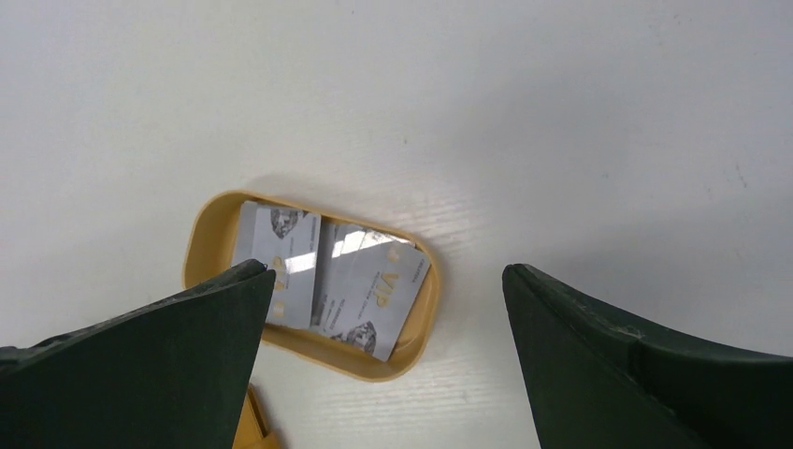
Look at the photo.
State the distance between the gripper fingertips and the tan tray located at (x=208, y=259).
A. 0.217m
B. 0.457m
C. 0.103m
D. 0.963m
A
